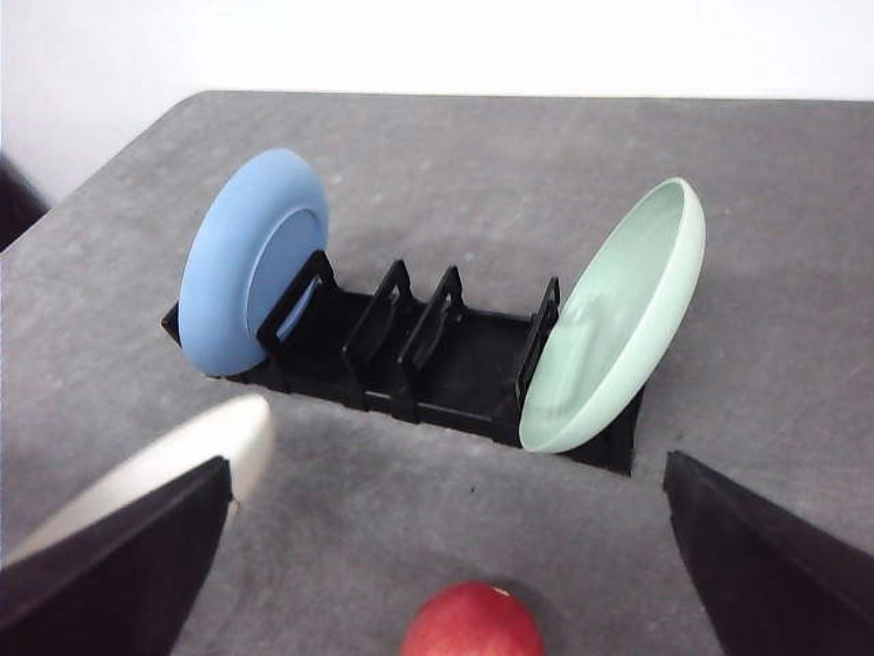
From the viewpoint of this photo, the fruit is 333 millimetres away.
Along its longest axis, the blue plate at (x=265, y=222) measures 182 millimetres.
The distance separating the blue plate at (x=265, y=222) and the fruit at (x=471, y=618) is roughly 305 millimetres.
